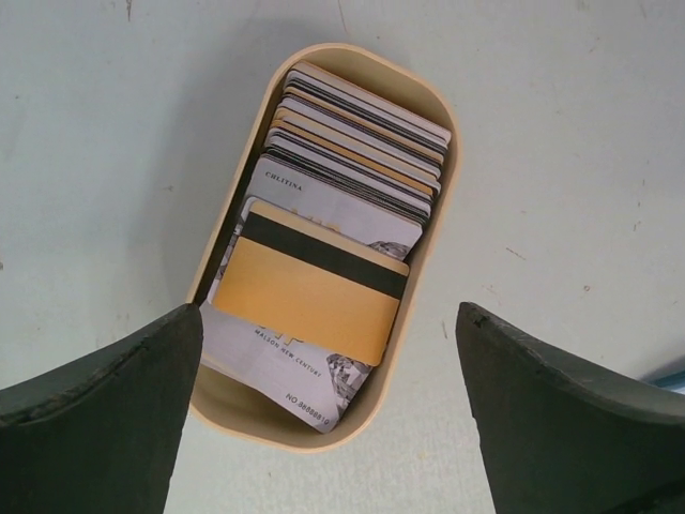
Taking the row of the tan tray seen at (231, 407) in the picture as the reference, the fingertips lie above it.
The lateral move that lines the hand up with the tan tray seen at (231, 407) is 5 centimeters to the left.
